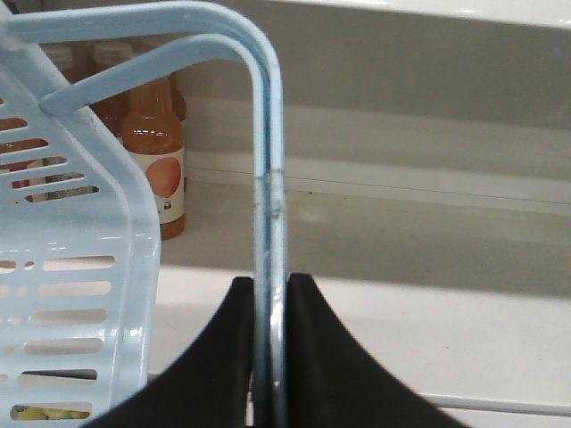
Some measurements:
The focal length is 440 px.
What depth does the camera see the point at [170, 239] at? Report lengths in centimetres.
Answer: Maybe 46.2 centimetres.
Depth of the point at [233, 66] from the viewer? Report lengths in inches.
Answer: It's 20.5 inches away.
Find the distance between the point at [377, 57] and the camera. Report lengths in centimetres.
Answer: About 52.3 centimetres from the camera.
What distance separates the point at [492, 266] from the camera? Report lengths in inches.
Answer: 19.4 inches from the camera.
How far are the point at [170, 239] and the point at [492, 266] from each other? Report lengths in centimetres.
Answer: roughly 35.4 centimetres
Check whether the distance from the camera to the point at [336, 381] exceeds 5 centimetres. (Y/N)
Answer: Y
